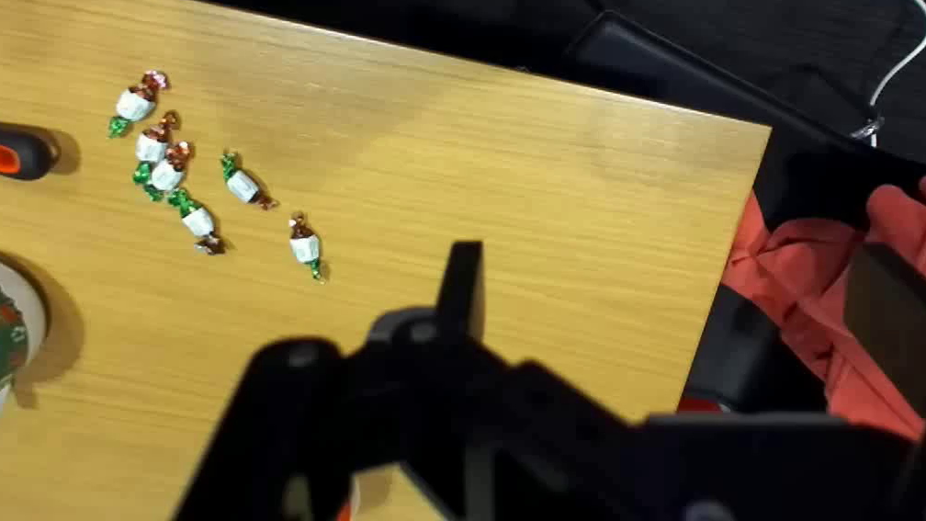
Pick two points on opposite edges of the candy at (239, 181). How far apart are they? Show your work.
Actual size ≈ 5.2 cm
Opposite edges: (221, 160), (265, 210)
Apparent size = √((265 - 221)² + (210 - 160)²) = 67 px
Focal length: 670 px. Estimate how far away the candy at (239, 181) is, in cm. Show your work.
Distance = focal length × actual size / apparent size = 670 × 5.2 / 67 = 52.0 cm
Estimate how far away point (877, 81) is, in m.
1.328
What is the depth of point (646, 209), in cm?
56.6
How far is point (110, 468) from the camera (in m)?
0.642
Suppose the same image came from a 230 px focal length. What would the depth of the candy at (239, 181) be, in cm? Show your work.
Distance = focal length × actual size / apparent size = 230 × 5.2 / 67 = 17.9 cm
